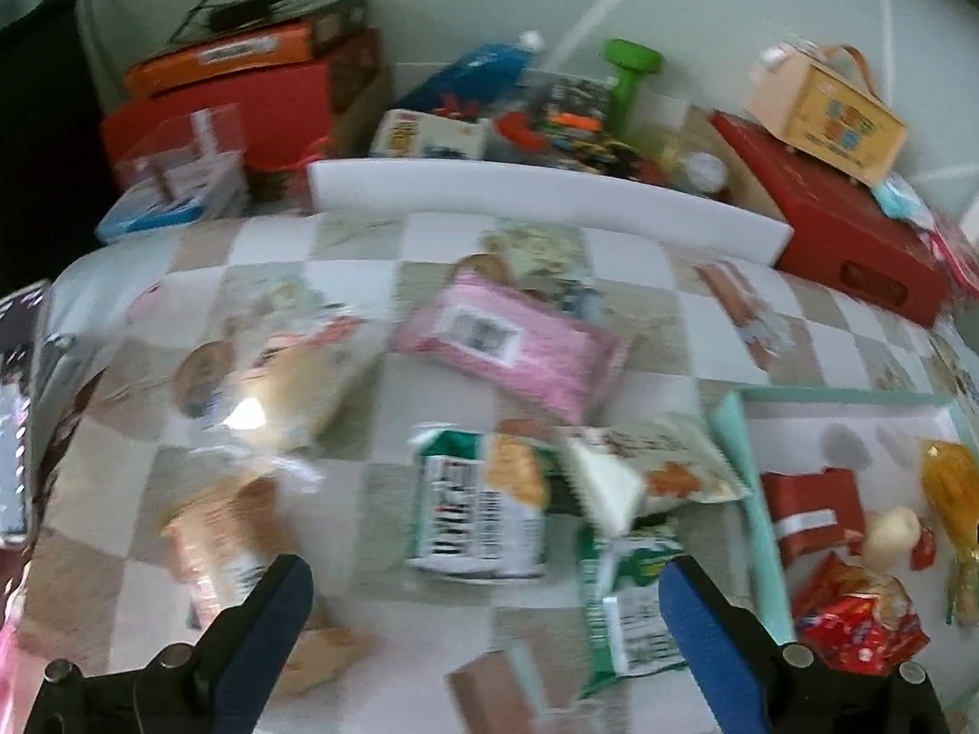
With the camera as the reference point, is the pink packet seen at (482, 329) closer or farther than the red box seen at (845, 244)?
closer
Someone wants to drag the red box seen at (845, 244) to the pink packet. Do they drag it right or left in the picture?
left
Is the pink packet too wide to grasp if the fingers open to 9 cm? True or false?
false
